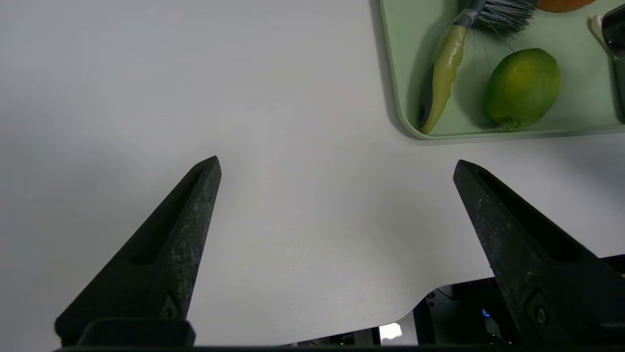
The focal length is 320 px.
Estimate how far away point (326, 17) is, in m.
0.327
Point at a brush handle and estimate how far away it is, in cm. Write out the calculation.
Pixel: (441, 75)
Opposite edges: (422, 132), (457, 24)
Apparent size = sqrt((457 - 422)**2 + (132 - 24)**2) = 114 px
True size ~ 11.8 cm
Distance = focal length * true size / apparent size = 320 * 11.8 / 114 = 33.1 cm
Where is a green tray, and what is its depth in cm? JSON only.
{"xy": [584, 113], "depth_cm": 37.2}
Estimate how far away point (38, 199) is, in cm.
24.8
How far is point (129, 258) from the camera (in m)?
0.075
